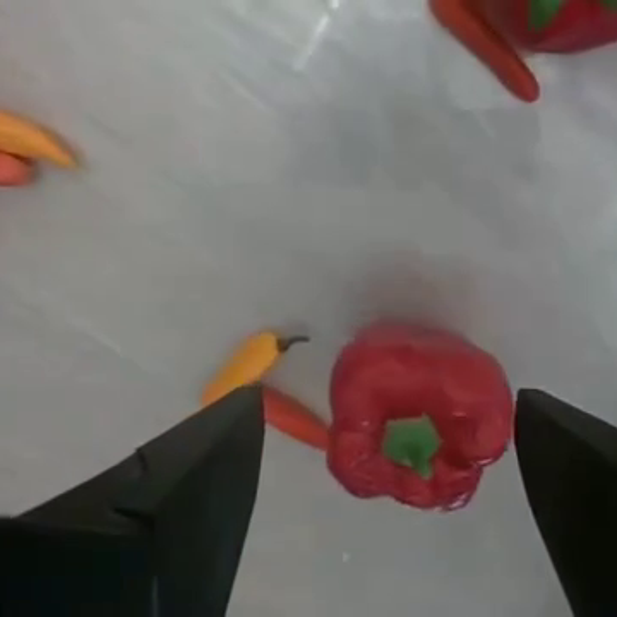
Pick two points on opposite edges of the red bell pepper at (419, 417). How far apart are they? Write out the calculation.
Physical span ~ 6.3 cm
Endpoints: (411, 504), (429, 330)
Span in the image = sqrt((429 - 411)**2 + (504 - 330)**2) = 175 px
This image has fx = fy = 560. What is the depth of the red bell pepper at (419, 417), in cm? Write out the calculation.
Depth = focal length * physical span / span in the image = 560 * 6.3 / 175 = 20.2 cm
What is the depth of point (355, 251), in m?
0.24
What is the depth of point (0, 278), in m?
0.26
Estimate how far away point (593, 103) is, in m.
0.21
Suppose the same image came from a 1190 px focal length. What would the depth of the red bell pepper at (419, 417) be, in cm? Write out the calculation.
Depth = focal length * physical span / span in the image = 1190 * 6.3 / 175 = 42.8 cm
